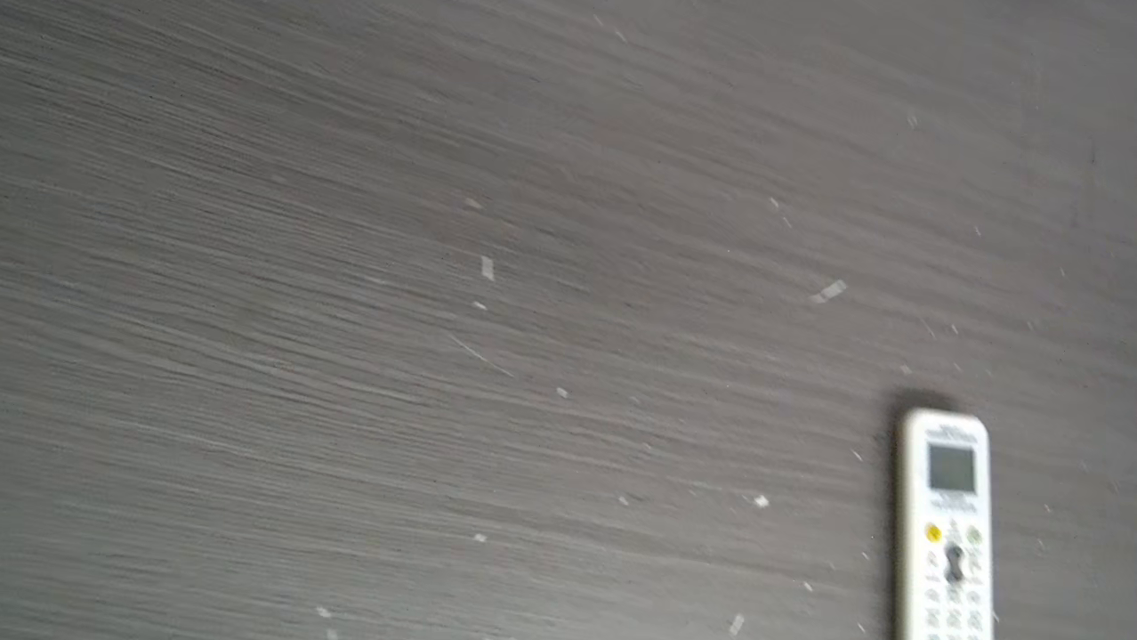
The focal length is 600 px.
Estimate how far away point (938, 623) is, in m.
0.310
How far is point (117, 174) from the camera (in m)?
0.262
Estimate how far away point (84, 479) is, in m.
0.243
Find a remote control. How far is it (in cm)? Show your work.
Position in the image: (945, 623)
Opposite edges: (897, 554), (992, 554)
Apparent size = 992 - 897 = 95 px
Physical size ~ 5.0 cm
Distance = focal length * physical size / apparent size = 600 * 5.0 / 95 = 31.6 cm
